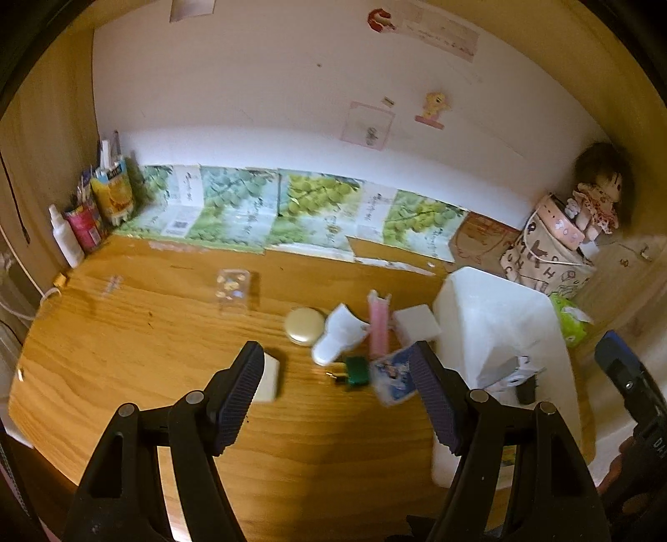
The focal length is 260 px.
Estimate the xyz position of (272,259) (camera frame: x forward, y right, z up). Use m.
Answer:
(0.407, -0.100, 0.032)

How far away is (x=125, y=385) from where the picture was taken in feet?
0.737

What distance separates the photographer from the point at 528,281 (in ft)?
1.405

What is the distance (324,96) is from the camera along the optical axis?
311 mm

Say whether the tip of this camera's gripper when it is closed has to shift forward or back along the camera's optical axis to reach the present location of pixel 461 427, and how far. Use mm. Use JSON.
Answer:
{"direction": "back", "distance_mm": 68}

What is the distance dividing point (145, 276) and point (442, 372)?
427 mm

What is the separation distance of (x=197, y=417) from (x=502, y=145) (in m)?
0.517

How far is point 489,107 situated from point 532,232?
273 mm

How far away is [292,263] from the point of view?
1.342 ft

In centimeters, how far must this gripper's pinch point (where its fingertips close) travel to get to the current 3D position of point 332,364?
16.9

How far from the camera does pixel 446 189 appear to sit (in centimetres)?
41.9

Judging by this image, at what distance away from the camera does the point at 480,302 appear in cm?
39.7

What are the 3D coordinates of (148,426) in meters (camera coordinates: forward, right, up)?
(0.058, -0.062, -0.049)

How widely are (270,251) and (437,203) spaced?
12.44 inches

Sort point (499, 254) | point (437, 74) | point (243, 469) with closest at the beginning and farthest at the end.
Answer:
1. point (243, 469)
2. point (437, 74)
3. point (499, 254)

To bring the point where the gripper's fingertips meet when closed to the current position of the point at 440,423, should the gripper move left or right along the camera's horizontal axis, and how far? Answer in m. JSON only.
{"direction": "right", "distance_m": 0.037}

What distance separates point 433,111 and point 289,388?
443 millimetres

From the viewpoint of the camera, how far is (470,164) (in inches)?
14.78

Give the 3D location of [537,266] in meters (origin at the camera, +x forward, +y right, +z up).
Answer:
(0.399, 0.413, 0.026)

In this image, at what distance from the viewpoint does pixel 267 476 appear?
0.208 m

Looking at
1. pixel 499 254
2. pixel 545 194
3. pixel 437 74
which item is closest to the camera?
pixel 437 74

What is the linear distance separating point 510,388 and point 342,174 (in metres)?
0.462

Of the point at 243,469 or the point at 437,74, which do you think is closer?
the point at 243,469

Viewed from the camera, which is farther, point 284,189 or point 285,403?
point 284,189

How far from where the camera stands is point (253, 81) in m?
0.287

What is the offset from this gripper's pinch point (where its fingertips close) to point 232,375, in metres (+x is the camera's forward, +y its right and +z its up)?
(-0.045, -0.037, -0.001)
